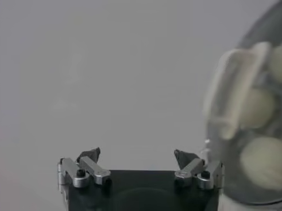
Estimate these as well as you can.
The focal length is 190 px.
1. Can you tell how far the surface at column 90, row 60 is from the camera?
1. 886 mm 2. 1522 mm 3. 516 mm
3
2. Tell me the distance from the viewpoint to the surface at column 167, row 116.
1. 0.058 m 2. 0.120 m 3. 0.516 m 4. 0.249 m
3
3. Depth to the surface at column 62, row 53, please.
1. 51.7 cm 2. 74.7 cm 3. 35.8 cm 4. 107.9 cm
1
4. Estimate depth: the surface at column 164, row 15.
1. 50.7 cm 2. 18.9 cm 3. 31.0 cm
1
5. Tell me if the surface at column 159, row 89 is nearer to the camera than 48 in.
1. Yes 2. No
1
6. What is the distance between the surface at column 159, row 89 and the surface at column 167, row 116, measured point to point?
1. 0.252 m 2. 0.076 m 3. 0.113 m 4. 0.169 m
2
